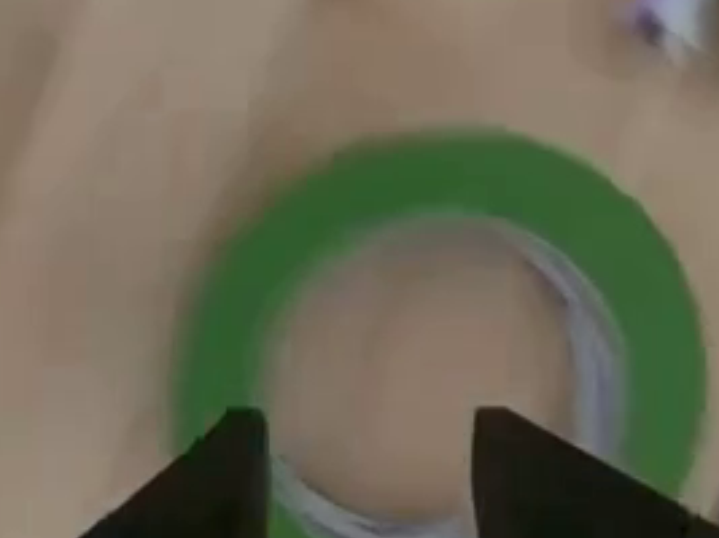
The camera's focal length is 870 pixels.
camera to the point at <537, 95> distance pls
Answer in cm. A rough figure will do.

It's roughly 22 cm from the lens.

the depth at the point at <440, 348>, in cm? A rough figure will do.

22 cm or so.

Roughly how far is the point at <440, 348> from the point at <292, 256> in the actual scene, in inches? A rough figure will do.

About 2 in, straight-line.

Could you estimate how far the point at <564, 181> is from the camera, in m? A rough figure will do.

Close to 0.20 m.

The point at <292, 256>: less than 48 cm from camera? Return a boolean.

true

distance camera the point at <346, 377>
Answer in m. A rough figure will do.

Approximately 0.22 m.

